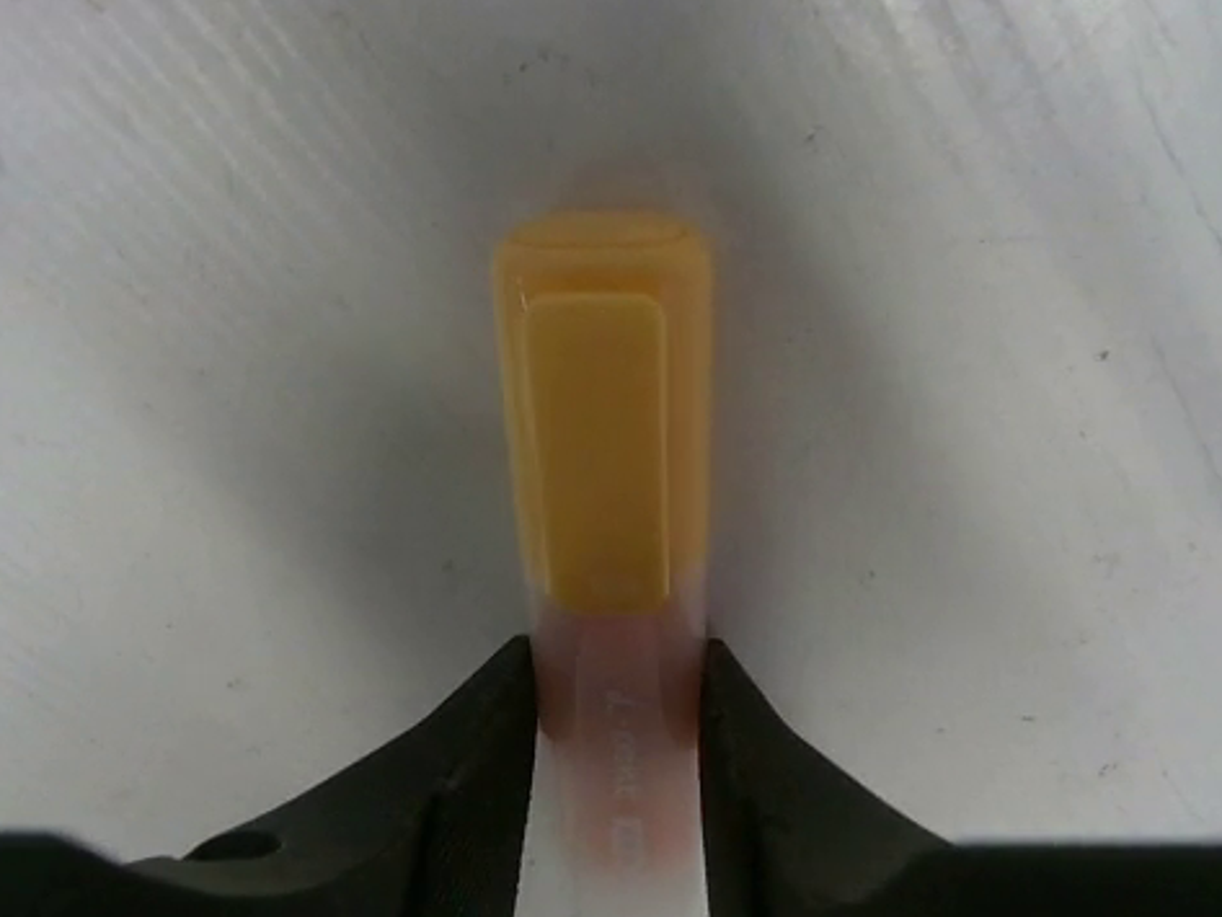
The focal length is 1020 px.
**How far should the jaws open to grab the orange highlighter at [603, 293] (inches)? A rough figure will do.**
1 inch.

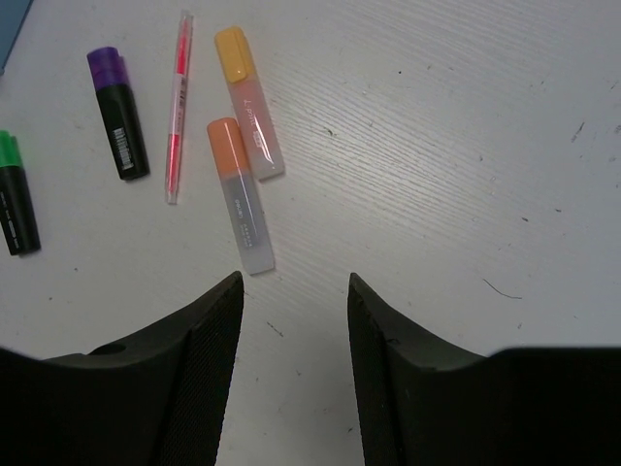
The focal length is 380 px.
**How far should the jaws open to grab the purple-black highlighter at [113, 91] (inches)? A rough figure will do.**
1 inch.

